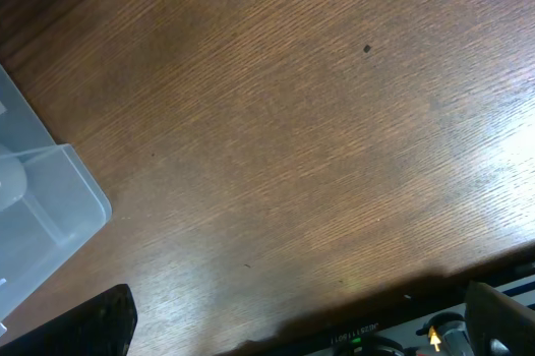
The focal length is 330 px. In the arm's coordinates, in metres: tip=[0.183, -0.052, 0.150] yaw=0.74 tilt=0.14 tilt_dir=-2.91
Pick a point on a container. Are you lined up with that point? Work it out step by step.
Container: at (39, 202)
Where the gripper would land: (321, 152)
Offset right in the picture ≈ -0.250 m
Offset up in the picture ≈ -0.056 m
Picture right, in the arm's axes = (cos(yaw), sin(yaw)) = (cos(0.74), sin(0.74)) = (0.738, 0.674)
Picture up, in the arm's axes = (-sin(yaw), cos(yaw)) = (-0.674, 0.738)
Move = offset right × picture right + offset up × picture up = -0.250 × (0.738, 0.674) + (-0.056) × (-0.674, 0.738) = (-0.147, -0.210) m
Target = tip + move = (0.183, -0.052) + (-0.147, -0.210) = (0.036, -0.262) m
Distance to move = √((-0.147)² + (-0.210)²) = 0.256 m
Lined up (within 0.02 m)? 0.256 ≥ 0.02, so no
